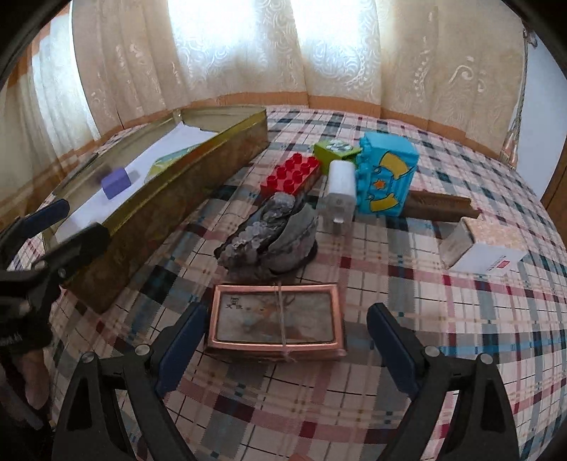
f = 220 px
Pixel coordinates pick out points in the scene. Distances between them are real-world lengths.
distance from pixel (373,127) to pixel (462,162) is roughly 168mm
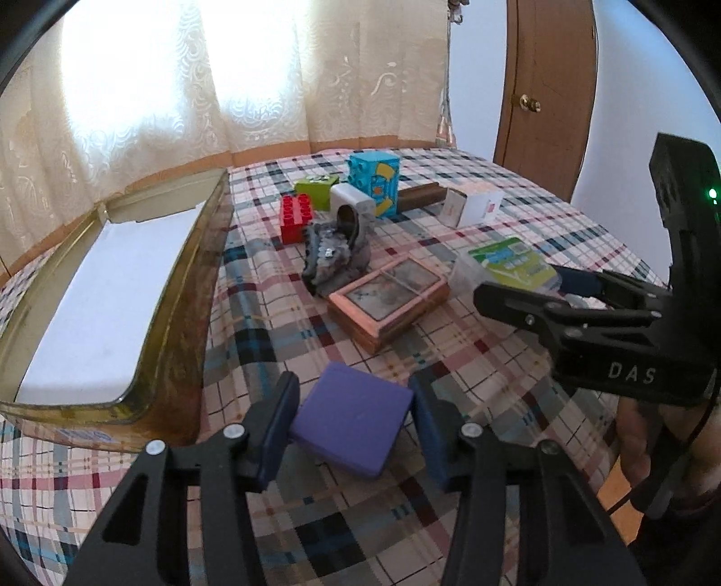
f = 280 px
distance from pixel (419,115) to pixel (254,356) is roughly 599mm
